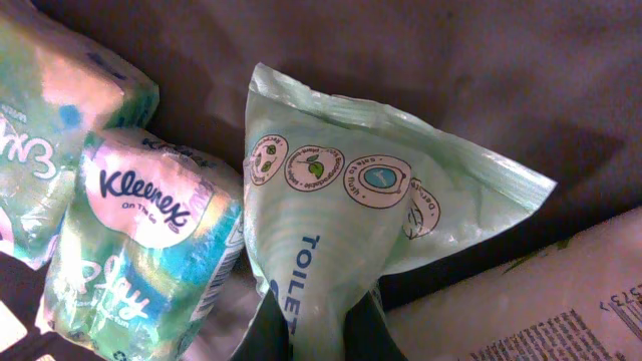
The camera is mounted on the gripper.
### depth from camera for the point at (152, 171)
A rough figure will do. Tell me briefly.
It's 9 centimeters away.

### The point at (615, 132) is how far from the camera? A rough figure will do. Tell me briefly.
Its depth is about 10 centimeters.

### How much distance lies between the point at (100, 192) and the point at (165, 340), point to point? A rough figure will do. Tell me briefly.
approx 5 centimeters

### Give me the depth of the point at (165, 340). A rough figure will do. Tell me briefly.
The point at (165, 340) sits about 10 centimeters away.

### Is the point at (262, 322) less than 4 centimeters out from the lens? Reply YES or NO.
NO

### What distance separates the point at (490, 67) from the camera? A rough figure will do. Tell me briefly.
Roughly 10 centimeters from the viewpoint.

